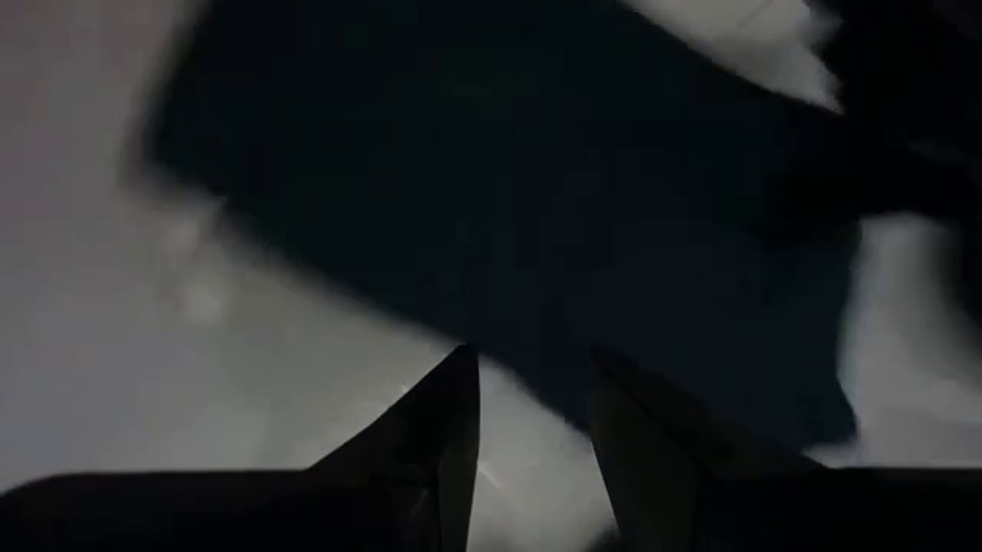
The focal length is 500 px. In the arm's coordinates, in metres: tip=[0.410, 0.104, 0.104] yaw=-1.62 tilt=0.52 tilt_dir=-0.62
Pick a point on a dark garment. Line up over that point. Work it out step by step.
Dark garment: pixel (522, 200)
Where the gripper would land: (448, 346)
Offset right in the picture ≈ 0.032 m
Offset up in the picture ≈ 0.063 m
Picture right, in the arm's axes = (cos(yaw), sin(yaw)) = (cos(-1.62), sin(-1.62)) = (-0.049, -0.999)
Picture up, in the arm's axes = (-sin(yaw), cos(yaw)) = (0.999, -0.049)
Move = offset right * picture right + offset up * picture up = 0.032 * (-0.049, -0.999) + 0.063 * (0.999, -0.049) = (0.061, -0.035) m
Goal = tip + move = (0.410, 0.104) + (0.061, -0.035) = (0.471, 0.069) m
Distance to move = sqrt(0.061^2 + (-0.035)^2) = 0.070 m
Lined up already (within 0.02 m)? 0.070 >= 0.02, so no
